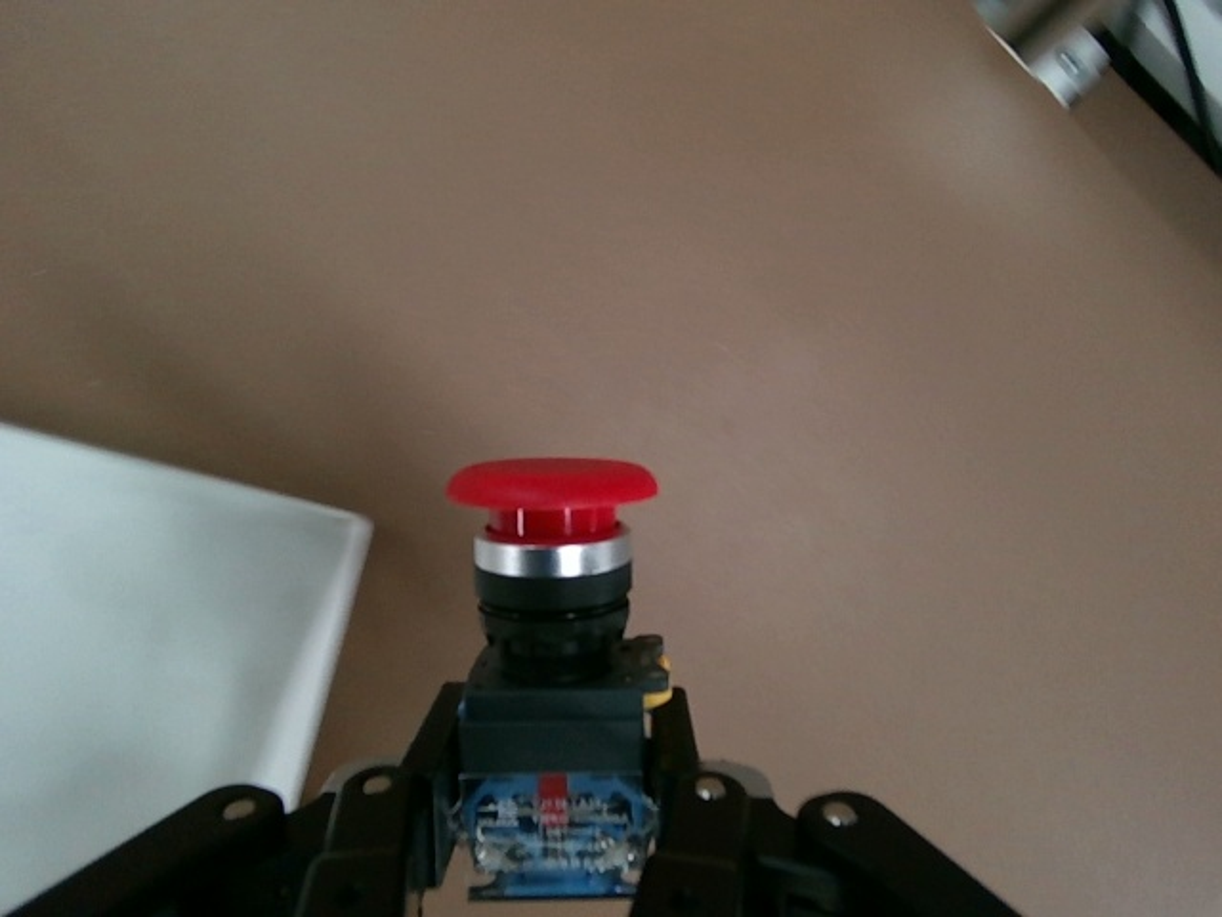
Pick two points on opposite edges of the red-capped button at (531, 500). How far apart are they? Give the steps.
Real size ≈ 3.3 cm
Opposite edges: (455, 500), (636, 500)
Size in the image = 636 - 455 = 181 px
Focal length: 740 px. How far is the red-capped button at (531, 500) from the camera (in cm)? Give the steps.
Depth = focal length * real size / size in the image = 740 * 3.3 / 181 = 13.5 cm
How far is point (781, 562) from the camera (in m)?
0.410
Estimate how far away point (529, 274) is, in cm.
39.8
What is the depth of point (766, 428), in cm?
40.8
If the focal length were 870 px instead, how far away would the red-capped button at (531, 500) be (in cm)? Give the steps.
Depth = focal length * real size / size in the image = 870 * 3.3 / 181 = 15.9 cm
